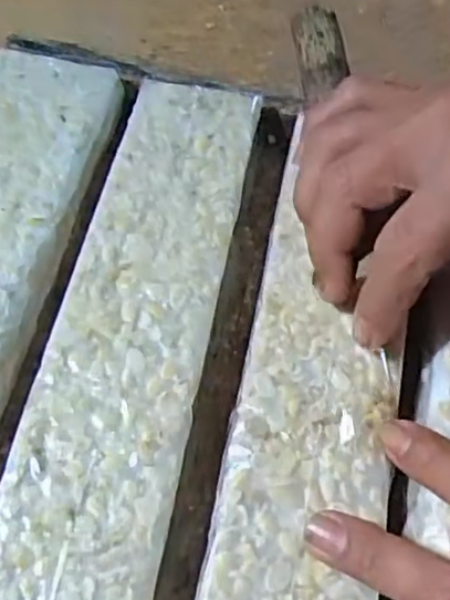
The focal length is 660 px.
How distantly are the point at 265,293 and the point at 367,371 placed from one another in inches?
2.06

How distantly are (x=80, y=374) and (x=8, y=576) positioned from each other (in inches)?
2.88

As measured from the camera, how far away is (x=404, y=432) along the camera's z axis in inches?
10.12

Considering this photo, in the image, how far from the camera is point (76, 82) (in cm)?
32.9

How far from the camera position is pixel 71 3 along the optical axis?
1.410 feet

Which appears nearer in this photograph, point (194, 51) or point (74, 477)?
point (74, 477)

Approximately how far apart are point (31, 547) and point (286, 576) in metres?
0.09

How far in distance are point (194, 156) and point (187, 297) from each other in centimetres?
7.4

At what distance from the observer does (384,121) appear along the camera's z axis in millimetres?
251

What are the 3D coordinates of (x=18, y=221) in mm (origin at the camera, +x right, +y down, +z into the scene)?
(-92, -35, 291)

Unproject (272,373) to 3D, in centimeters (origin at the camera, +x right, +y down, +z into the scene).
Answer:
(1.9, 2.9, 26.9)

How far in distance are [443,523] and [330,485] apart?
0.04 meters

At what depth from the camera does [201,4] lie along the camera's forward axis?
423 mm

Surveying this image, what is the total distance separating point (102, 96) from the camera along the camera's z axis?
327mm

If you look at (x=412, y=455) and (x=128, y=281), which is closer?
(x=412, y=455)

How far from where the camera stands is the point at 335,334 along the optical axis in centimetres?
27.7

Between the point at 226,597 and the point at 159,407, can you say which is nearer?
the point at 226,597

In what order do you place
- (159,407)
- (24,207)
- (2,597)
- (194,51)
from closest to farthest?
(2,597) → (159,407) → (24,207) → (194,51)

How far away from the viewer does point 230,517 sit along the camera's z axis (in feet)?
0.81

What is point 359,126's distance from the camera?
0.828 feet

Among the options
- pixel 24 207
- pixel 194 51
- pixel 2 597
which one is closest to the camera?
pixel 2 597

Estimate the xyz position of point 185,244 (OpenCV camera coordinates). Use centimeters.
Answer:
(-1.8, -2.5, 29.2)

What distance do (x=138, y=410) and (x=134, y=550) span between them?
49 millimetres
